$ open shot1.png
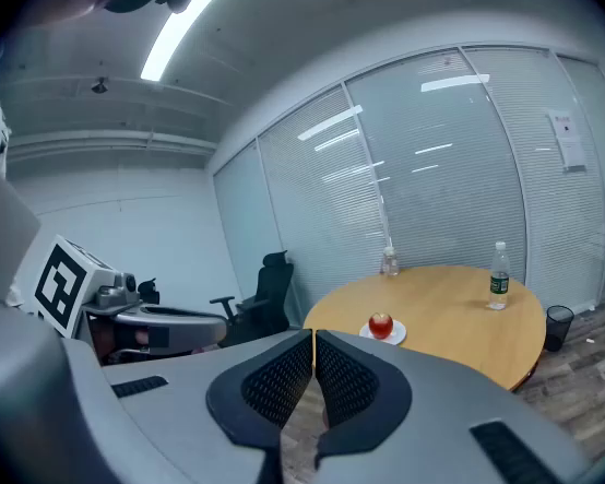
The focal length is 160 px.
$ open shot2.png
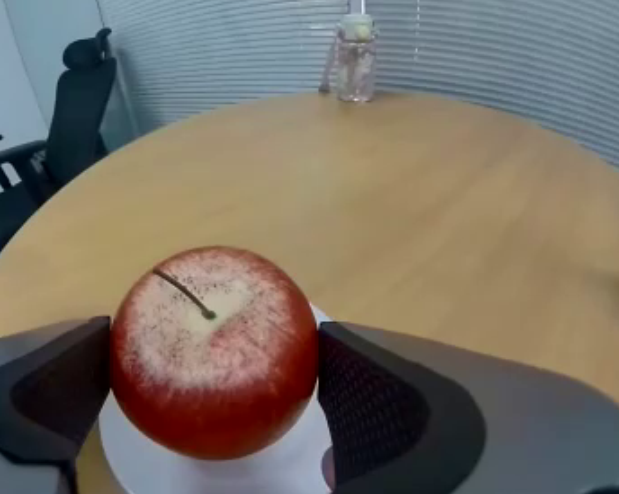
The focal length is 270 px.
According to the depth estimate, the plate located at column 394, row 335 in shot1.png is 0.4 m from the camera.
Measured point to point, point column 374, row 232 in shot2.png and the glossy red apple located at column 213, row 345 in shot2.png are 0.2 m apart.
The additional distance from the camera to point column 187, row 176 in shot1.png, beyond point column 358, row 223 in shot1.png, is 0.8 m.
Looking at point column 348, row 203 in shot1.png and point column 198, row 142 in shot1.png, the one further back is point column 198, row 142 in shot1.png.
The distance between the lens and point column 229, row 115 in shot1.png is 1.9 m.
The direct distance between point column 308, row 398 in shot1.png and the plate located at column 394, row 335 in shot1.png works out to 1.1 m.
